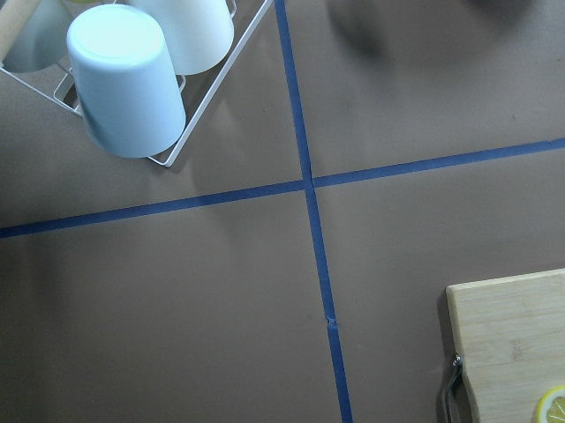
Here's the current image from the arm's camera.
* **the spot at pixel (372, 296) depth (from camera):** 39 cm
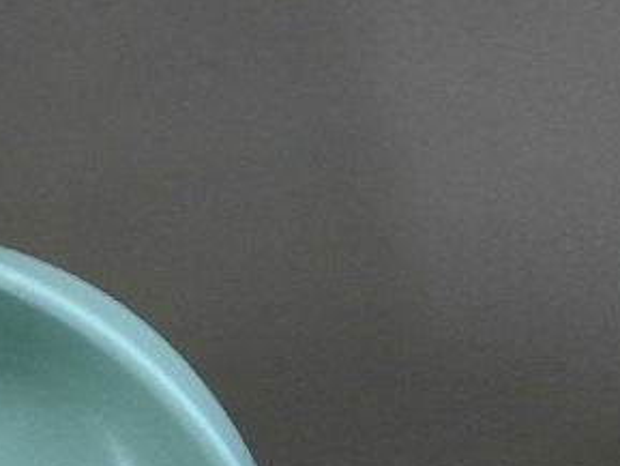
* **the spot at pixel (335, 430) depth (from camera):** 24 cm
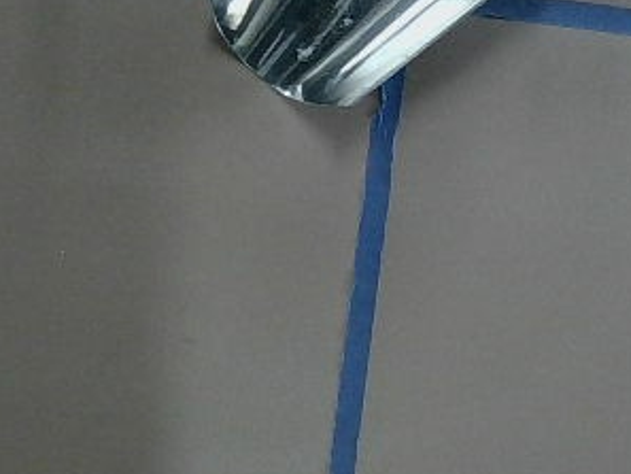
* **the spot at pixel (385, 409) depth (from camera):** 38 cm
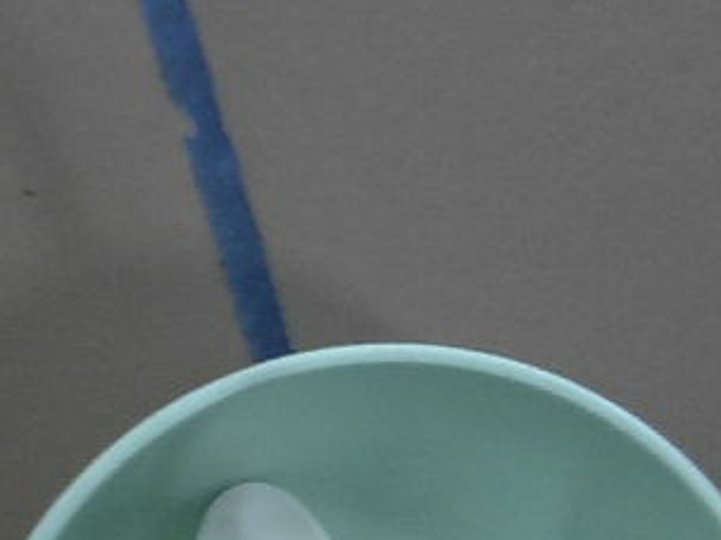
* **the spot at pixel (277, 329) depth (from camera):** 22 cm
